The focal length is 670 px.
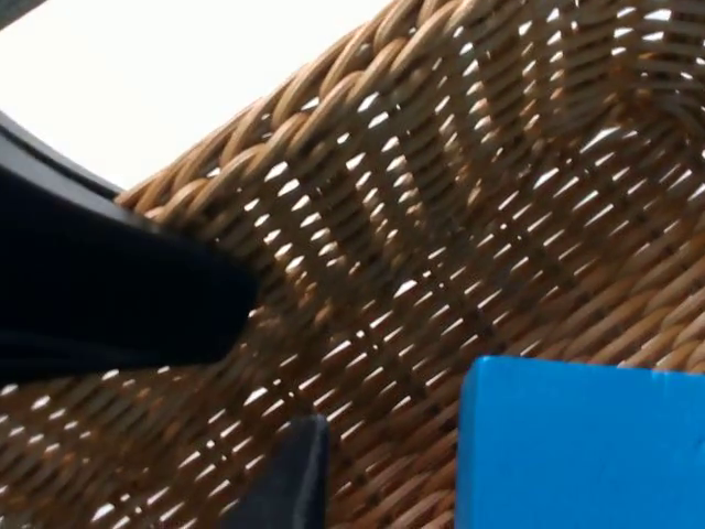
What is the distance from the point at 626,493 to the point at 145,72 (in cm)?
41.5

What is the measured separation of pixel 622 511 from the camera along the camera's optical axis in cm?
10.0

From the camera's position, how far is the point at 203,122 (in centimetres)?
41.6

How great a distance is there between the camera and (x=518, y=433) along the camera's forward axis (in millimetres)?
105

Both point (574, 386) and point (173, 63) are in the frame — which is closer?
point (574, 386)

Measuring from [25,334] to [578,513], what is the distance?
89mm

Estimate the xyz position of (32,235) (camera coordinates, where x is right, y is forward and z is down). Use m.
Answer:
(-0.047, 0.100, -0.007)

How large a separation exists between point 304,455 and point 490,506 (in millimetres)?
29

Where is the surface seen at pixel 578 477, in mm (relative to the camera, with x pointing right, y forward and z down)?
(35, 103, 30)

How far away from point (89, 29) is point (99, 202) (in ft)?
1.323

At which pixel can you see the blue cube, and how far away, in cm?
[578, 446], 10.5 cm

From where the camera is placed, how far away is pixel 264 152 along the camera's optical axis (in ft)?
0.422

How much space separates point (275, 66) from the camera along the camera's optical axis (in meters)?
0.428

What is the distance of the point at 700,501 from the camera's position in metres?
0.100

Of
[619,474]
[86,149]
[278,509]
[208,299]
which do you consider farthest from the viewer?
[86,149]

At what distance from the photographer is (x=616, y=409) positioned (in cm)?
10.6

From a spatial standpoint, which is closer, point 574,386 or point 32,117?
point 574,386

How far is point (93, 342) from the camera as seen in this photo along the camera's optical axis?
0.376 ft
